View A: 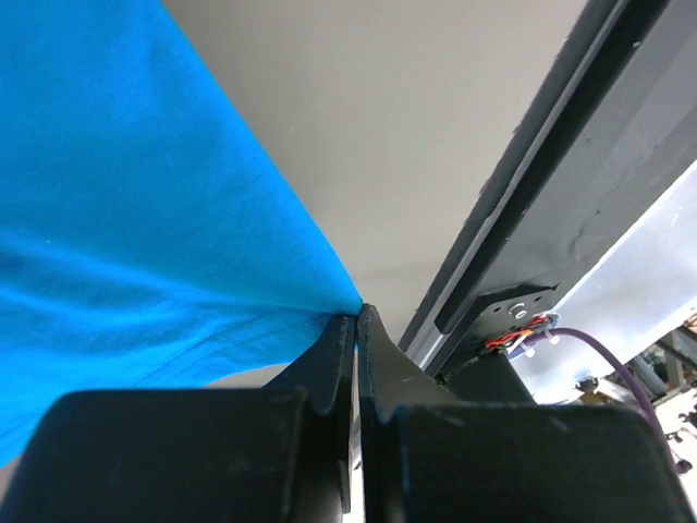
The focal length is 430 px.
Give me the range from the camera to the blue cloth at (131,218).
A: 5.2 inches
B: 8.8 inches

A: 5.2 inches

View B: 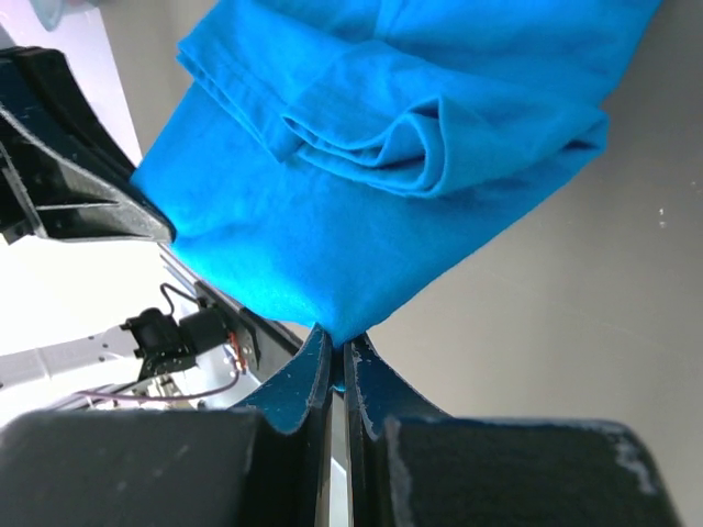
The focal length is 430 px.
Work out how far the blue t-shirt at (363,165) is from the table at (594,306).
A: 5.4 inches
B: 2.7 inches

A: 5.4 inches

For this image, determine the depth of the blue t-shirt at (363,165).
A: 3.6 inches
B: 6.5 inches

B: 6.5 inches

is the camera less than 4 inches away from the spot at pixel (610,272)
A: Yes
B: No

B: No

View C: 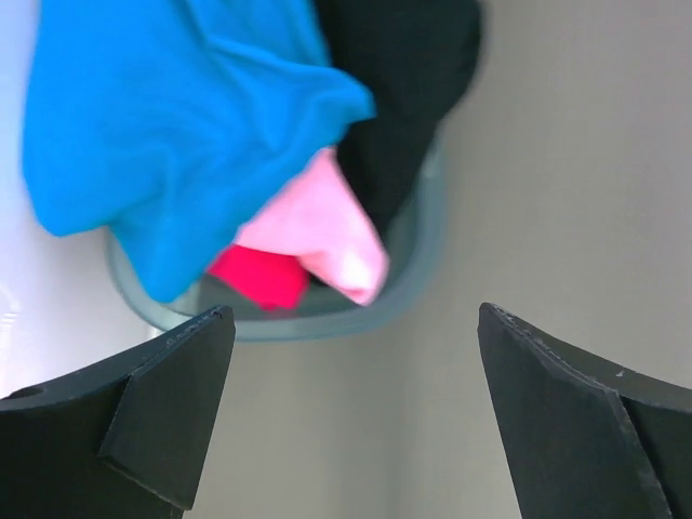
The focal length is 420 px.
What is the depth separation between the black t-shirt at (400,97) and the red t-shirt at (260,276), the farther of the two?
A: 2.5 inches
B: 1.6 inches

B: 1.6 inches

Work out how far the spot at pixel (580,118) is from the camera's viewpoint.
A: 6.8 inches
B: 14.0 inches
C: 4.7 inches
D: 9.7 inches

B: 14.0 inches

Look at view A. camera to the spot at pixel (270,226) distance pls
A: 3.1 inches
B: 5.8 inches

B: 5.8 inches

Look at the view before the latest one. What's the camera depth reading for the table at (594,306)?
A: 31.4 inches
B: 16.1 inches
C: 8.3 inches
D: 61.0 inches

C: 8.3 inches

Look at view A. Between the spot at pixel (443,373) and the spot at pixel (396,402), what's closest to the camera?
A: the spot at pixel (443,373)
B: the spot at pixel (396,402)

B: the spot at pixel (396,402)

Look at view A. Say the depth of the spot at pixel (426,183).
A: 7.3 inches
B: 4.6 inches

A: 7.3 inches

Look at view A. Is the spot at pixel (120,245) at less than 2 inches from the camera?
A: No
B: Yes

A: No

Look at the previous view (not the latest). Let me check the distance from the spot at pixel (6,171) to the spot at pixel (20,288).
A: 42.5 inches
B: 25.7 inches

B: 25.7 inches

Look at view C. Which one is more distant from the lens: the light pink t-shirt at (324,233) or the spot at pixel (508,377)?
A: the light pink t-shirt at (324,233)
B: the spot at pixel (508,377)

A: the light pink t-shirt at (324,233)

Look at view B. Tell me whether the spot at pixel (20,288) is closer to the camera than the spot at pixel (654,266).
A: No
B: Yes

A: No

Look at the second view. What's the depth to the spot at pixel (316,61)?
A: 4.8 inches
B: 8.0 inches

B: 8.0 inches

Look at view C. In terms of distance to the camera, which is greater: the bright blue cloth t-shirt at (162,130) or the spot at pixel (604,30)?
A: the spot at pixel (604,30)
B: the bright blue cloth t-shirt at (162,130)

A: the spot at pixel (604,30)

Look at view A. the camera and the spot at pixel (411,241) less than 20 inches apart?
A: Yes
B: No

A: Yes

